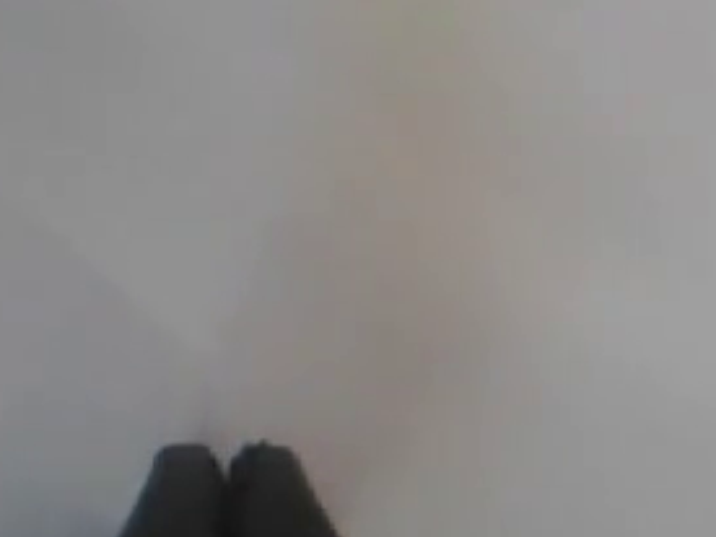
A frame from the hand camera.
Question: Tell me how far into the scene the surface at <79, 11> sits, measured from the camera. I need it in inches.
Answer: about 5 inches

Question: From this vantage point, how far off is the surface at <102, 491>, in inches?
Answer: about 5 inches

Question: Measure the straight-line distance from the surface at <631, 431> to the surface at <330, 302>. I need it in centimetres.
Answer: about 4 centimetres

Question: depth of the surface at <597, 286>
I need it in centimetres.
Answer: about 15 centimetres

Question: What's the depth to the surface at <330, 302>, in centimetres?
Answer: about 14 centimetres

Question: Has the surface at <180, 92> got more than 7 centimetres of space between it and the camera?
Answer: yes

